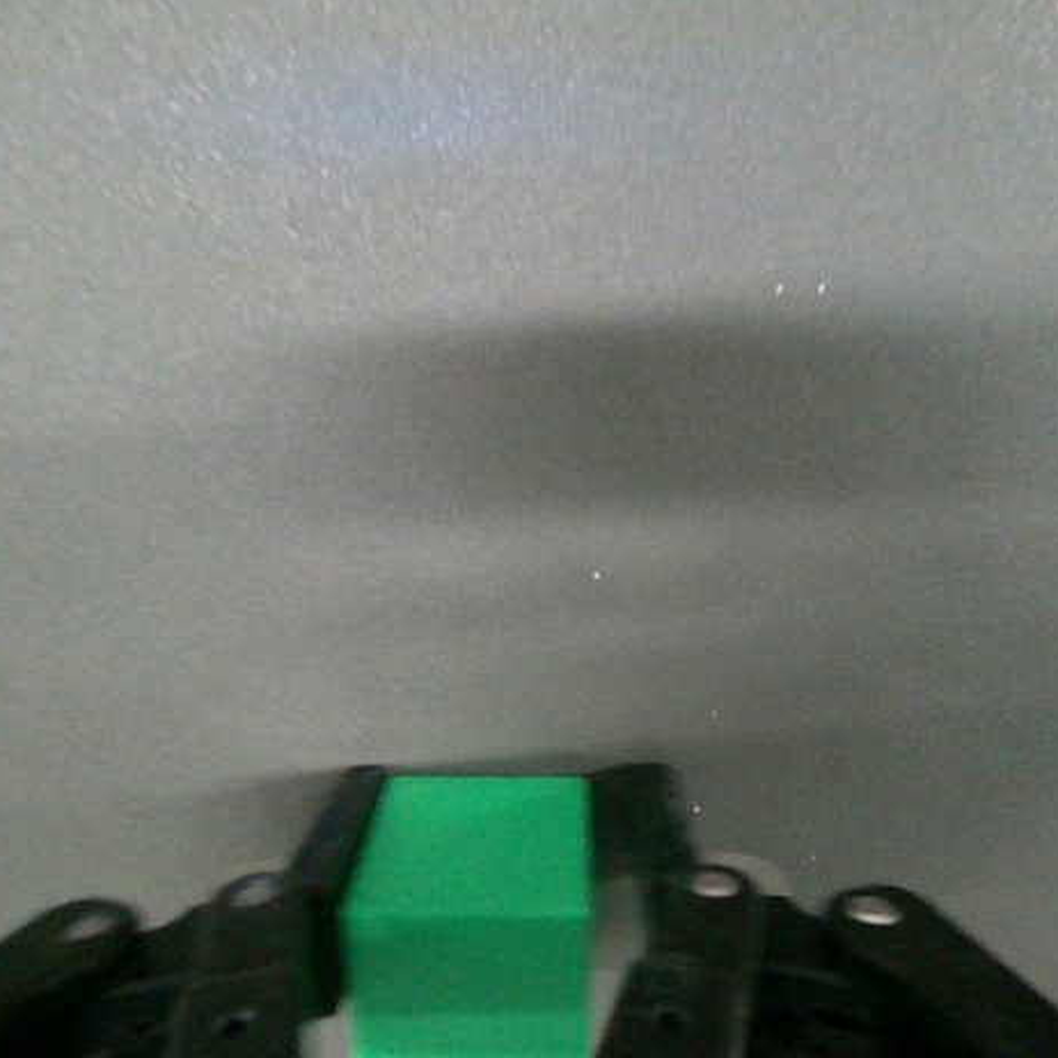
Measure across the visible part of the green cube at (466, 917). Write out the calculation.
Real size ≈ 3.3 cm
Edges: (342, 917), (589, 917)
Size in the image = 589 - 342 = 247 px
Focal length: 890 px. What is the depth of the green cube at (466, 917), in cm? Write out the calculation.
Depth = focal length * real size / size in the image = 890 * 3.3 / 247 = 11.9 cm
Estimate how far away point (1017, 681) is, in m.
0.145
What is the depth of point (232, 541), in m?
0.138
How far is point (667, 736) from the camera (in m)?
0.147
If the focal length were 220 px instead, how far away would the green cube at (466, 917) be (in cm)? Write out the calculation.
Depth = focal length * real size / size in the image = 220 * 3.3 / 247 = 2.9 cm
